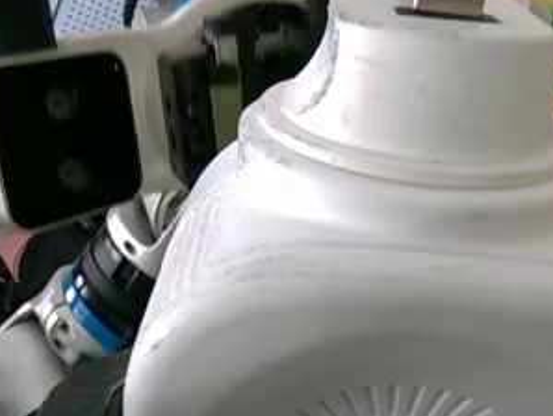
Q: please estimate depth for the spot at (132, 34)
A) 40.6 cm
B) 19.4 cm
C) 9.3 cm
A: B) 19.4 cm
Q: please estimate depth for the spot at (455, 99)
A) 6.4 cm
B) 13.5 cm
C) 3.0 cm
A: A) 6.4 cm
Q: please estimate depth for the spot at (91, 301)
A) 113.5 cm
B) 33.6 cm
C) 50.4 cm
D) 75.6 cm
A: B) 33.6 cm
